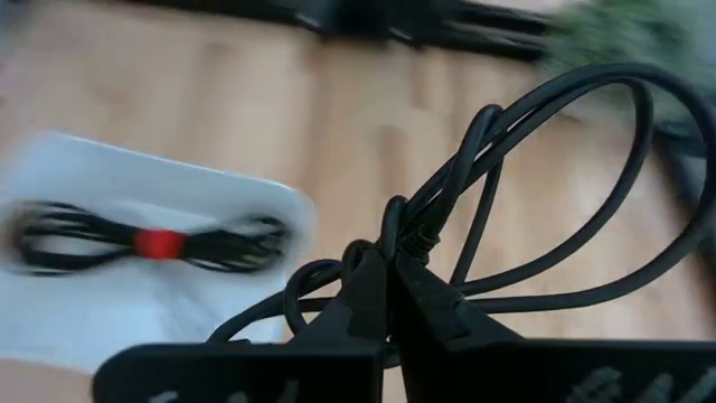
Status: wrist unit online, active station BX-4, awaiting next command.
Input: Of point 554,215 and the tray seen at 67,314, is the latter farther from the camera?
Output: Nope.
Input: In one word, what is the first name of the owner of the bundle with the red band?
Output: Unknown
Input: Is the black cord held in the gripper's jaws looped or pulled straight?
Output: Looped
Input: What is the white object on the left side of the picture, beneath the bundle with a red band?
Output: A white tray
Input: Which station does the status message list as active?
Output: Station BX-4
